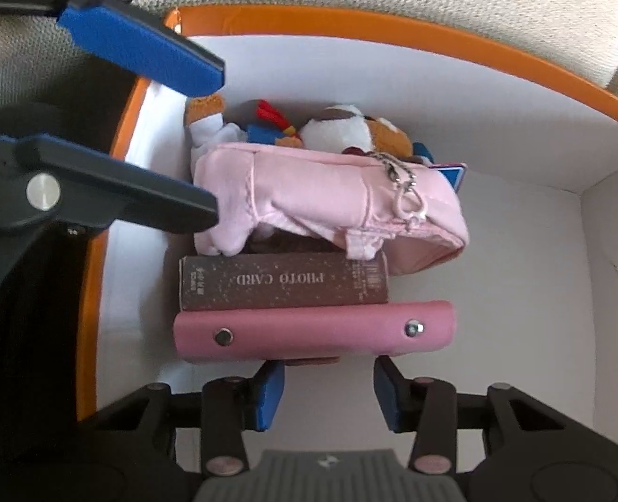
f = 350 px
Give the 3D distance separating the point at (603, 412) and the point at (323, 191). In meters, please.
Roughly 0.263 m.
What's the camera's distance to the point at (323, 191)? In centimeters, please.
Roughly 12.4 cm.
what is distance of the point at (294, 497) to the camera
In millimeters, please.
Roughly 47 mm.
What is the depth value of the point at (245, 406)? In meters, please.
Roughly 0.088 m.
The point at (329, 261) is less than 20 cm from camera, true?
Yes.
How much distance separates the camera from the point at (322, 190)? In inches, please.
Roughly 4.9 in.
